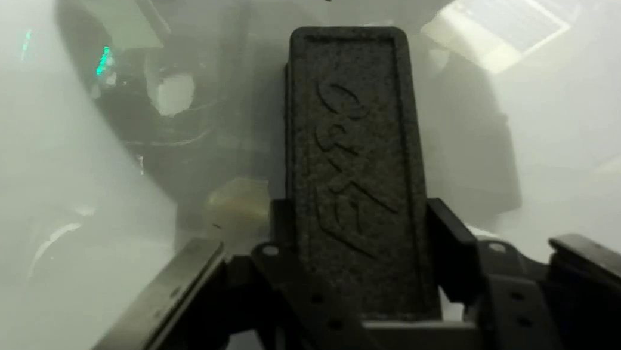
Input: Is point (11,43) farther from the camera than the script lettering at (343,177)?
Output: yes
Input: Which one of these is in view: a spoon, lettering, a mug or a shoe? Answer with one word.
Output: Lettering
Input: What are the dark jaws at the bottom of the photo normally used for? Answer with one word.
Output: Gripping
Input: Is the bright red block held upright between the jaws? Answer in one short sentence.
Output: The block between the jaws is dark grey, not bright red.
Input: Depth ordering question: point (394,126) in front of point (168,338) relative to the camera?
Output: no
Input: Next: point (121,325) or point (306,230), which is closer to the camera?
Output: point (121,325)
Input: Point (507,51) is how far from the camera (inches)? No need to be exact.
Output: around 9 inches
